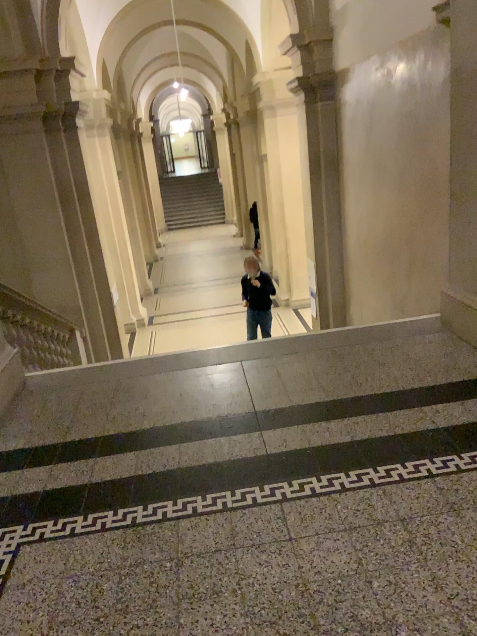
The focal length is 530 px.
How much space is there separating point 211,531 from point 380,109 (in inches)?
169

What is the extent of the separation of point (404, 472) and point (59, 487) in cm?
147

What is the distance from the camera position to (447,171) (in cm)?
353

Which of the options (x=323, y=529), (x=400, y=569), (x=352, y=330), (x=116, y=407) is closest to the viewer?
(x=400, y=569)

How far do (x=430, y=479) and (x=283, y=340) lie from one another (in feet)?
5.52

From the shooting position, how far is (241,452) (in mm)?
2441

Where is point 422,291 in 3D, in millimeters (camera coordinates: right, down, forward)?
(1572, -173, 4488)

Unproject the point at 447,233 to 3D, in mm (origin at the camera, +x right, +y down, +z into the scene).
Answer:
(1514, -559, 3811)

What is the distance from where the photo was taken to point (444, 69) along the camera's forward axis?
393cm

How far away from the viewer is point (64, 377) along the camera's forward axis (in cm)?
346

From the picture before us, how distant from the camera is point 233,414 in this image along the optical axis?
2777 millimetres

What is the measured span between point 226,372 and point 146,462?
3.19ft

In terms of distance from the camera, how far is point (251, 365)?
3344 mm

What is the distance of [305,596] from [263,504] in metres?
0.48

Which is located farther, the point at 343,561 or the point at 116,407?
the point at 116,407

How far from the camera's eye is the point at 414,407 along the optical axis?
8.64 ft

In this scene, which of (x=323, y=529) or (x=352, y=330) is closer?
(x=323, y=529)

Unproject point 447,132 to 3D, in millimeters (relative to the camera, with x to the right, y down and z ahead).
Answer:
(1504, -1286, 3785)

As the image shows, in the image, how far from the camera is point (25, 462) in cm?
255

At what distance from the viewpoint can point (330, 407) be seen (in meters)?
2.72

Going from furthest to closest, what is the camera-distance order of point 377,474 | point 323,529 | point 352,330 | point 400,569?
point 352,330
point 377,474
point 323,529
point 400,569

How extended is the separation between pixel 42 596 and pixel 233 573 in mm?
635

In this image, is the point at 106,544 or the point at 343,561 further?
the point at 106,544
